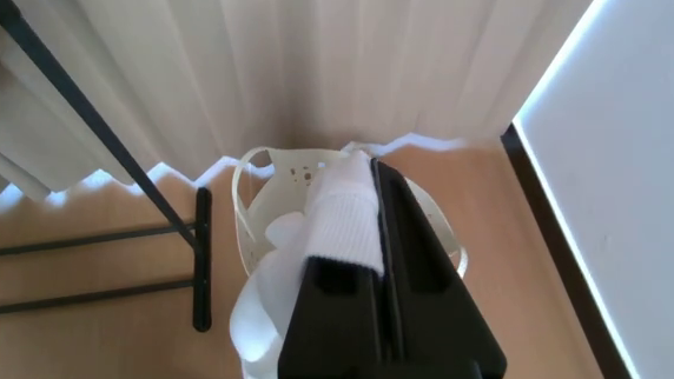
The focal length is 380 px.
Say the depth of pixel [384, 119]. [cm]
roughly 109.7 cm

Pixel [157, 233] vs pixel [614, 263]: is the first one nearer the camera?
nope

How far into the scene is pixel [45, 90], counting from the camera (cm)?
roughly 81.1 cm

